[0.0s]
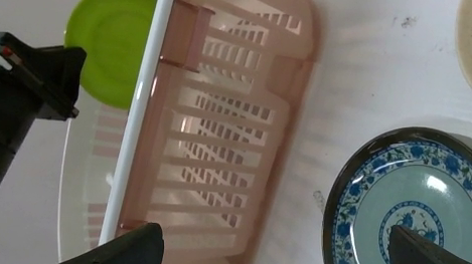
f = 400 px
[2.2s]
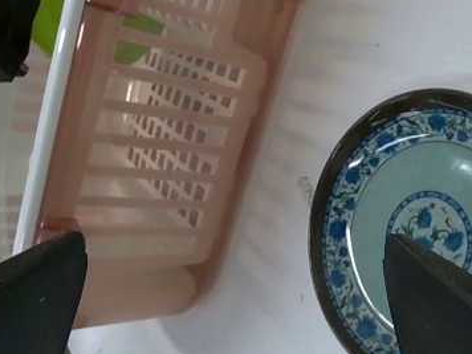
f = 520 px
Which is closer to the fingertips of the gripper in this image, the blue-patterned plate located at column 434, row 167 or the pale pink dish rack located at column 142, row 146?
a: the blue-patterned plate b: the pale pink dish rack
a
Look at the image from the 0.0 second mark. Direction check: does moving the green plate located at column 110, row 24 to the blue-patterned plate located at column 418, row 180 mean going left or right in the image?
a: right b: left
a
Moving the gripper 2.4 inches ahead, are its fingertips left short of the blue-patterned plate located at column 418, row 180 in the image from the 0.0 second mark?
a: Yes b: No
a
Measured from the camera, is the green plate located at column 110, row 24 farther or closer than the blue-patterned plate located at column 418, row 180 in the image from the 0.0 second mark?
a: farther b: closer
a
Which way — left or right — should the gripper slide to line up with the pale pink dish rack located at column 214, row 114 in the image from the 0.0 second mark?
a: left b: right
a
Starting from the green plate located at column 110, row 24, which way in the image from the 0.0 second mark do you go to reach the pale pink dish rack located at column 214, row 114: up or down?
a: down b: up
a
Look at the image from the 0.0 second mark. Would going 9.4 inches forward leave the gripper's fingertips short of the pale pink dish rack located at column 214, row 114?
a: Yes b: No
b
